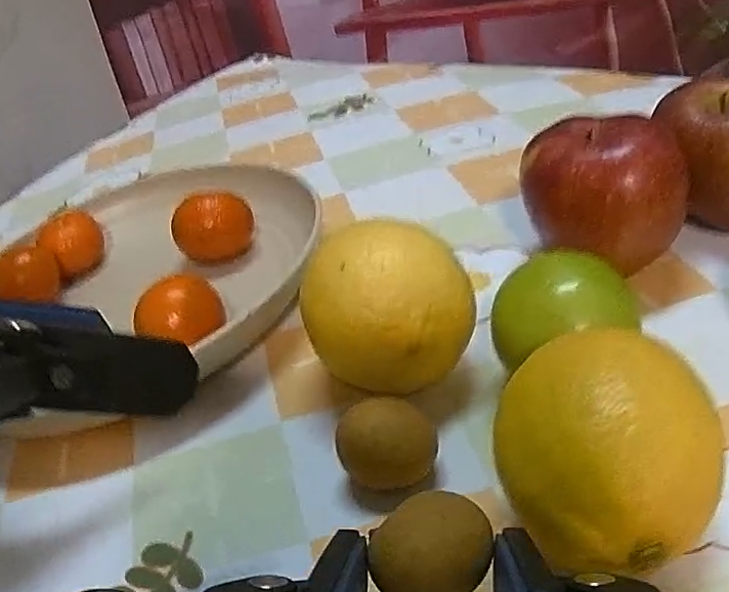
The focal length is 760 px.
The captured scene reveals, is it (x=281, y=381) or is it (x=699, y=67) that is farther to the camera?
(x=699, y=67)

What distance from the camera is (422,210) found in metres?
0.361

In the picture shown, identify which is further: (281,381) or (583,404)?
(281,381)

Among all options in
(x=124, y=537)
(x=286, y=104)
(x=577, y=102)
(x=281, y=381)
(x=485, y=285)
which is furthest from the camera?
(x=286, y=104)

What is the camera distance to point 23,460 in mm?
271

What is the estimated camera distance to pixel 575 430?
0.512 feet

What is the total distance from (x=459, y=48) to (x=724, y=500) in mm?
839

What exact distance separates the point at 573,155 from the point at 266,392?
0.451 ft

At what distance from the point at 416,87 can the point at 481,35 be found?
1.516 feet

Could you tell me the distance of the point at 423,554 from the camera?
132mm

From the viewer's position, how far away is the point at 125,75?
2.850ft

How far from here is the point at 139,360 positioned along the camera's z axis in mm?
166

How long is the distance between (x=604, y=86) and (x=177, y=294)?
12.59 inches

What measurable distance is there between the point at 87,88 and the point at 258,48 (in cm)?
41.4

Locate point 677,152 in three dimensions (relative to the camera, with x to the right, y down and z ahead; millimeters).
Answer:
(110, -53, 253)

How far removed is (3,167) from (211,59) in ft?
1.762

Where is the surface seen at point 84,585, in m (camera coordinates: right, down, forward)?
(-0.087, 0.086, 0.211)

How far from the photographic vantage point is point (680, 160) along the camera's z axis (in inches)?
9.94

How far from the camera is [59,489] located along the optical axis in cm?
25.3

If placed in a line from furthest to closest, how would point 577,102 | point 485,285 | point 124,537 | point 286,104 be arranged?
point 286,104, point 577,102, point 485,285, point 124,537

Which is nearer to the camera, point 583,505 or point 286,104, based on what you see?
point 583,505

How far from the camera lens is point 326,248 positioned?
24.2 cm

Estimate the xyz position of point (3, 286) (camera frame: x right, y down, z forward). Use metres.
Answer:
(-0.173, -0.007, 0.337)
